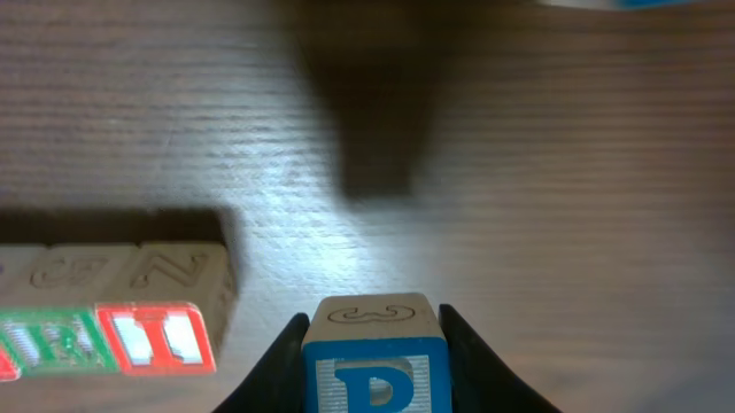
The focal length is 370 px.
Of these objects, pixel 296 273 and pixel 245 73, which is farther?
pixel 296 273

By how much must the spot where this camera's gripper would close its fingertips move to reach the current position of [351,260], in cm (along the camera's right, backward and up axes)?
(-0.4, -4.2, 1.4)

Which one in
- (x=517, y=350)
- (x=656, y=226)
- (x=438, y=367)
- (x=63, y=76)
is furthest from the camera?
(x=517, y=350)

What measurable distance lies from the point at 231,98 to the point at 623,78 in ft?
0.37

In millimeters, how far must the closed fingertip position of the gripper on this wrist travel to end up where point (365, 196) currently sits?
47

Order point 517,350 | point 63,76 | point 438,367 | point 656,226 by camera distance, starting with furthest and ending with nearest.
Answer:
point 517,350, point 656,226, point 63,76, point 438,367

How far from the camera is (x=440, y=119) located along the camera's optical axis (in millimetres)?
112

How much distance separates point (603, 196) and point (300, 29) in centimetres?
11.4

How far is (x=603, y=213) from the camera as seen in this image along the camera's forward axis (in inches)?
5.21

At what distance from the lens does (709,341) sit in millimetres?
171

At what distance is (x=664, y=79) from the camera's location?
0.11m

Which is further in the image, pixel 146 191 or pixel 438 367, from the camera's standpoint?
pixel 146 191

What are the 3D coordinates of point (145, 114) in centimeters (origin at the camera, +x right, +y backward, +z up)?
(-6.3, -10.6, 2.6)

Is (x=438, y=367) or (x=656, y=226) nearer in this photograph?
(x=438, y=367)

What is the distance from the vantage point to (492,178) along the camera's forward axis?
4.84 inches

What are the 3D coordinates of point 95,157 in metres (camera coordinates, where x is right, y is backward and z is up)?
(-0.081, -0.112, 0.014)

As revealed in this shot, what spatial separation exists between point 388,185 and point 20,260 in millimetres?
122

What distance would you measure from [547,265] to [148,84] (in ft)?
0.48

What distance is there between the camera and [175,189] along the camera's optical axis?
119 millimetres

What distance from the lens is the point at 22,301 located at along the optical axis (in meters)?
0.10

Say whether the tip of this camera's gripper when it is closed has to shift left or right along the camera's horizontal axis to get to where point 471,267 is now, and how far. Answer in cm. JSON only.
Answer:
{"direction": "right", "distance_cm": 4.1}

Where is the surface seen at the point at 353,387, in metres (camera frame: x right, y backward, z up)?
(-0.002, -0.073, -0.036)

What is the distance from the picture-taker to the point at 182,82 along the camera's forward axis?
0.10m

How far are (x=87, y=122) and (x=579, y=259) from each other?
0.566ft

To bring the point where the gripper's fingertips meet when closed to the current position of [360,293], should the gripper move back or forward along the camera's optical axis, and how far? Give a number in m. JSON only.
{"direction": "forward", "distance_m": 0.050}

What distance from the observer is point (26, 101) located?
103 millimetres

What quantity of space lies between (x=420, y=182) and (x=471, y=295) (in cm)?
5.6
